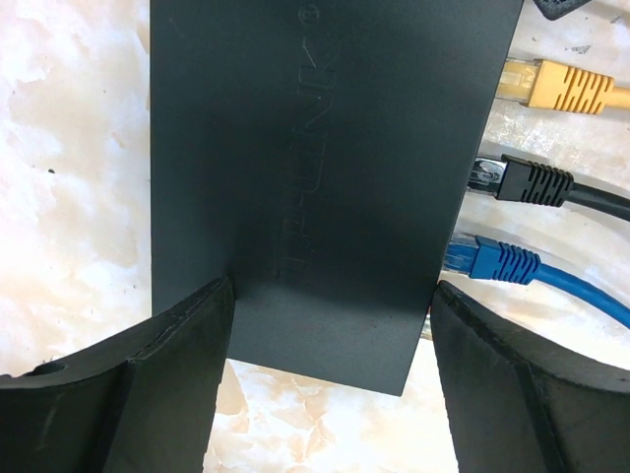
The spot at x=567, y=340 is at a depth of 168 millimetres.
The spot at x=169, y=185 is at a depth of 138 millimetres.
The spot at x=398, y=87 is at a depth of 117 millimetres.
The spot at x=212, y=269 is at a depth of 148 millimetres.
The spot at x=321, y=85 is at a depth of 120 millimetres.
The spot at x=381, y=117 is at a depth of 121 millimetres.
